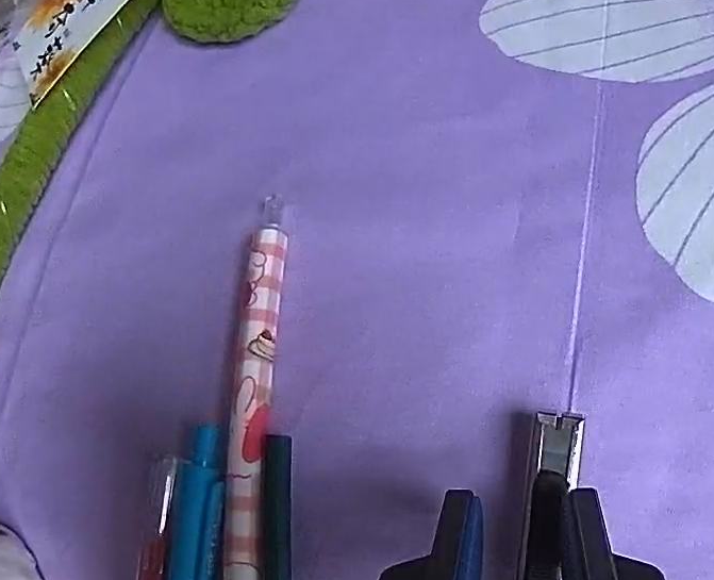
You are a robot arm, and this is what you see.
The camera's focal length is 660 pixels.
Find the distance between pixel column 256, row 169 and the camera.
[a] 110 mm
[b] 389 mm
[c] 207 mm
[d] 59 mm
[c]

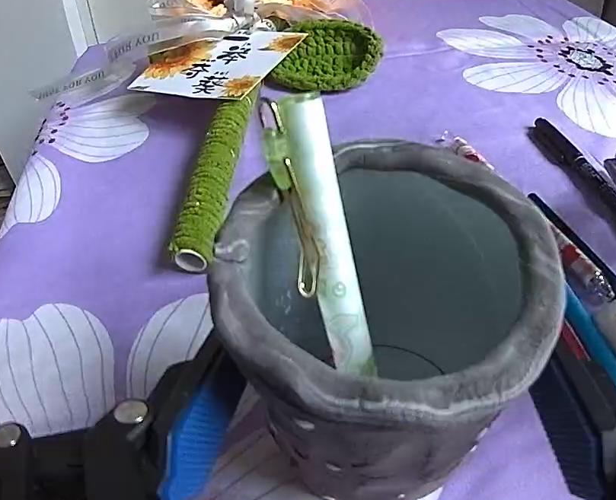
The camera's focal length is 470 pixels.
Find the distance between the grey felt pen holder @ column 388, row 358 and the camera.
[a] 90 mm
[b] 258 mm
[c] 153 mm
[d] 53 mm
[c]

